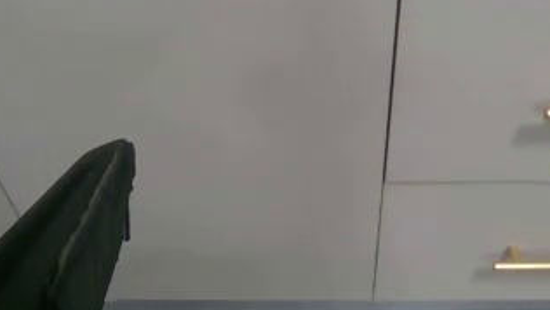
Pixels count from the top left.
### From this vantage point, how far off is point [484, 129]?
about 471 mm

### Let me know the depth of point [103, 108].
about 487 mm

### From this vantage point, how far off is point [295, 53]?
about 434 mm

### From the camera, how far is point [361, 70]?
about 440 mm

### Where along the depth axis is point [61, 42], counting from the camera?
about 447 mm

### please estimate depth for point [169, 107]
about 479 mm

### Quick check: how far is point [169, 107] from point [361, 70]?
about 160 mm

